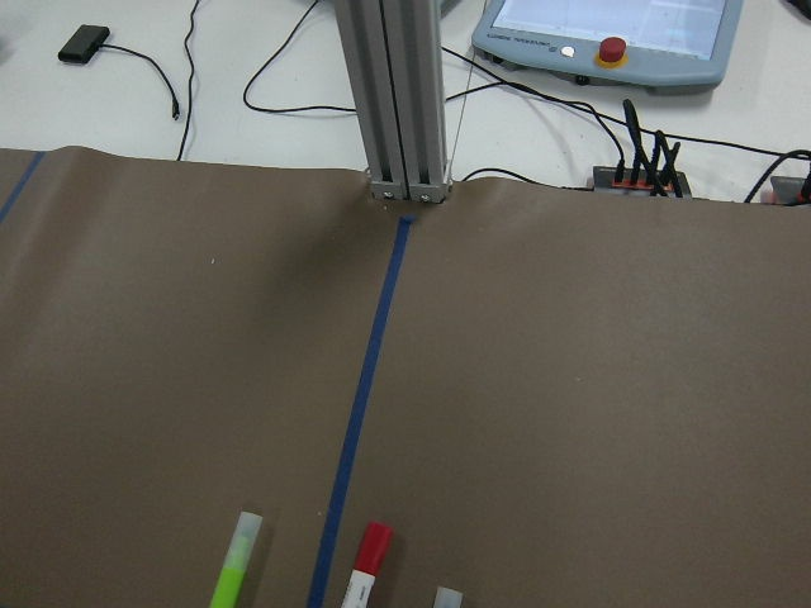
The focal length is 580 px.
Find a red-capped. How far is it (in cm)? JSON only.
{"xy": [378, 535], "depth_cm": 38.0}
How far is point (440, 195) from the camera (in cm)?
49.9
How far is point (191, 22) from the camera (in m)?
0.869
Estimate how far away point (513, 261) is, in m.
0.477
